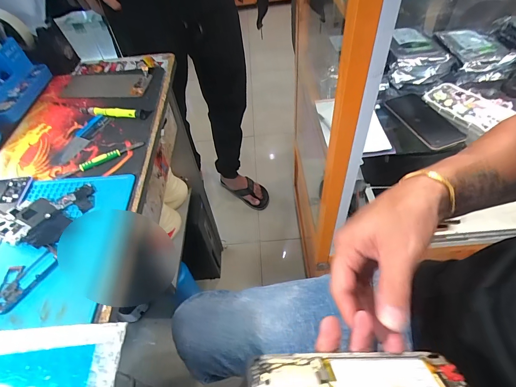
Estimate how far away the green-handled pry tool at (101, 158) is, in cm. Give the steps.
Edge pixels: (57, 178), (143, 142)
True size across the view ~ 12.7 cm
Size in the image = sqrt((143 - 57)**2 + (178 - 142)**2) = 93 px
Focal length ~ 310 px
Distance = focal length * true size / size in the image = 310 * 12.7 / 93 = 42.3 cm
